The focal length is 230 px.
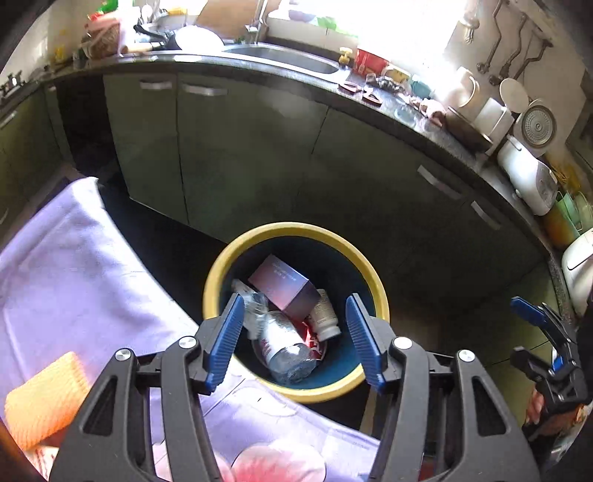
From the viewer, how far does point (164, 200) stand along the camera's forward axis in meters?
0.85

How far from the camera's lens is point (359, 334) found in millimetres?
94

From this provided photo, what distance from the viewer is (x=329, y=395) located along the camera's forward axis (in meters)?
0.20

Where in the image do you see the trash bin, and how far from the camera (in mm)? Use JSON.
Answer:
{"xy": [237, 255], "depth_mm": 275}

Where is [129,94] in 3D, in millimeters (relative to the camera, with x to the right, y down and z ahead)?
(-529, -477, 465)

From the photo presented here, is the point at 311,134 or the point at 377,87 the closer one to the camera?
the point at 311,134

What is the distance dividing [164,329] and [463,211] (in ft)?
2.11

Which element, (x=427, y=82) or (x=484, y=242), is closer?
(x=484, y=242)

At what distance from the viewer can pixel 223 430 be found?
0.411 feet

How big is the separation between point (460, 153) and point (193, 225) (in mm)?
994

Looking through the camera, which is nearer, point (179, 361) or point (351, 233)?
point (179, 361)

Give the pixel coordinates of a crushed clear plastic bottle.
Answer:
(281, 345)

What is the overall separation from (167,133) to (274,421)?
0.75 meters

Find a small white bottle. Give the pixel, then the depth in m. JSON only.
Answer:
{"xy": [326, 315], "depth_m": 0.347}

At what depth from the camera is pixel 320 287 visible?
14.69 inches

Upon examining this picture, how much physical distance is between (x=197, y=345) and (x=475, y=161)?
70.4cm

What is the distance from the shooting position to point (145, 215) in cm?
92.9

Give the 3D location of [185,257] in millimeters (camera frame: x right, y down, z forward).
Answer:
(-455, 59, 879)

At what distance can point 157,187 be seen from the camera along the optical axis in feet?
2.60

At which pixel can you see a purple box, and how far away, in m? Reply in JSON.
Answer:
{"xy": [285, 285], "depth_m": 0.298}

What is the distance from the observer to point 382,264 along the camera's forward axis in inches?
28.71
